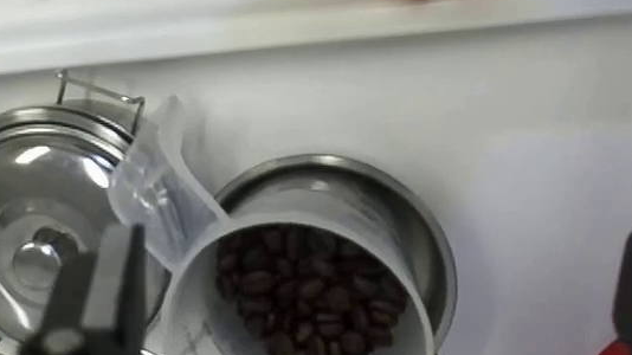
The camera sees pixel (300, 205) at a depth of 27.6 centimetres.
The camera sees pixel (488, 227) at a depth of 34.0 centimetres.
The camera sees pixel (134, 322) at a depth of 12.6 centimetres.
